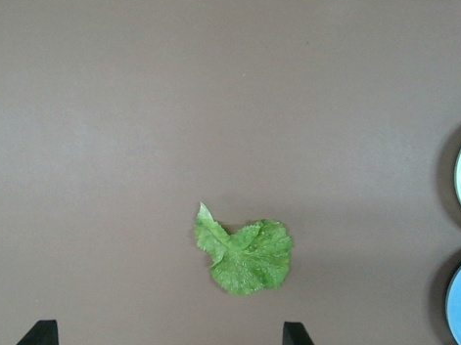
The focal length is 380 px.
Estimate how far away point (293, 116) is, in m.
0.572
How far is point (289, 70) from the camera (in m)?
0.567
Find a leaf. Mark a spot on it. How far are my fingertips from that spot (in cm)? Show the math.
Where the fingertips would meet: pixel (170, 343), depth ≈ 16.4 cm
Leaf: pixel (253, 257), depth ≈ 57.9 cm
Ahead = object depth − fingertip depth = 57.9 − 16.4 = 41.5 cm
Right of the fingertips ≈ 10.0 cm
Down from the fingertips ≈ 2.5 cm
Distance = √(ahead² + right² + down²) = √(41.5² + 10.0² + 2.5²) = 42.8 cm
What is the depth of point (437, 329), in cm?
59.2
